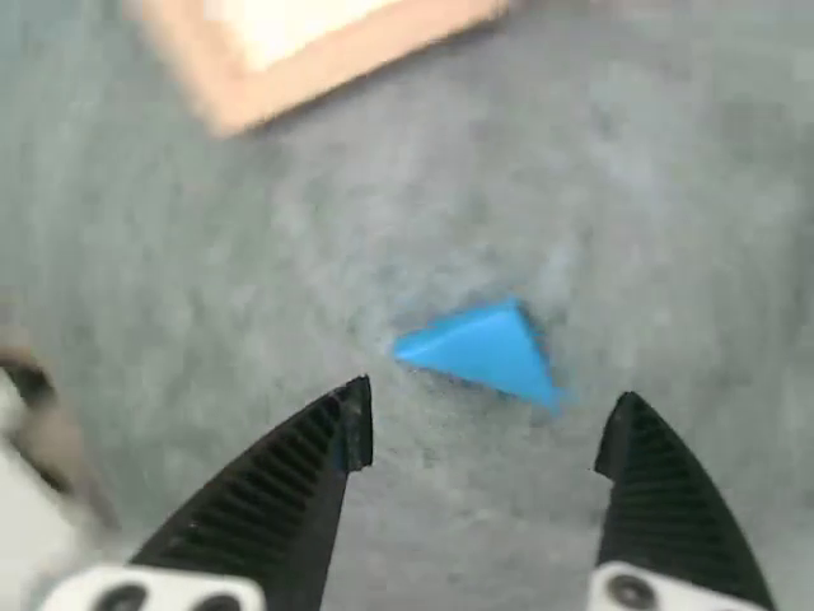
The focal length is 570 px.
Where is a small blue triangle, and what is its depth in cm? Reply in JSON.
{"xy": [490, 350], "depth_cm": 14.5}
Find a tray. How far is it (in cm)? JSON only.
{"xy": [333, 54], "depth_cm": 11.4}
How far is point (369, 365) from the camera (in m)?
0.160
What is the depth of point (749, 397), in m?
0.154
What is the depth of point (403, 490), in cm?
18.0
